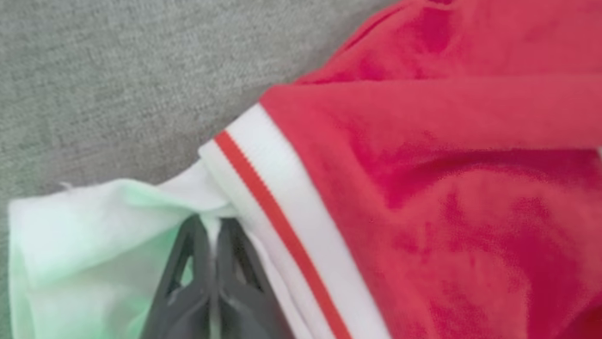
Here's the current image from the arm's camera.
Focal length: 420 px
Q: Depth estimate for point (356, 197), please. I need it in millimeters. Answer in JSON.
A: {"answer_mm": 105}
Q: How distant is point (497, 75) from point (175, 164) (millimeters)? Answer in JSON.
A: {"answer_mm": 91}
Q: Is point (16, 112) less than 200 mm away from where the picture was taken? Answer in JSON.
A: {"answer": true}
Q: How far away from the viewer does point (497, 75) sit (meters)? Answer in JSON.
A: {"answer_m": 0.127}
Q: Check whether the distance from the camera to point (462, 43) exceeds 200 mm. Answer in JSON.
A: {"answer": false}
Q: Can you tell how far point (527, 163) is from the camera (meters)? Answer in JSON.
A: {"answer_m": 0.125}
